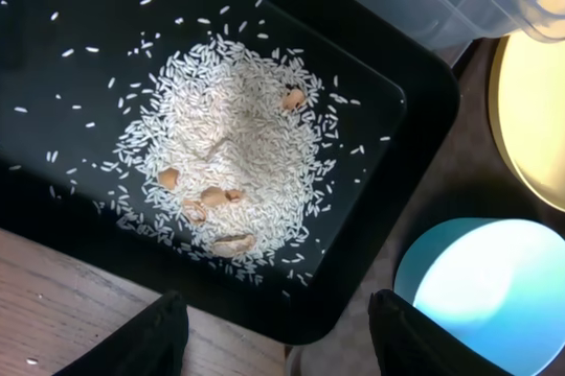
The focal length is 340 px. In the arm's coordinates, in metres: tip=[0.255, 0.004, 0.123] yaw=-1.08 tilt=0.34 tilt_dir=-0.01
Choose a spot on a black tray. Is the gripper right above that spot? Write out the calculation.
Black tray: pixel (12, 72)
Where the gripper would land: (241, 210)
Offset right in the picture ≈ -0.129 m
Offset up in the picture ≈ 0.081 m
Picture right, in the arm's axes = (cos(yaw), sin(yaw)) = (cos(-1.08), sin(-1.08)) = (0.471, -0.882)
Picture up, in the arm's axes = (-sin(yaw), cos(yaw)) = (0.882, 0.471)
Move = offset right × picture right + offset up × picture up = -0.129 × (0.471, -0.882) + 0.081 × (0.882, 0.471) = (0.011, 0.152) m
Target = tip + move = (0.255, 0.004) + (0.011, 0.152) = (0.266, 0.156) m
Distance to move = √(0.011² + 0.152²) = 0.152 m
Lined up (within 0.02 m)? 0.152 ≥ 0.02, so no
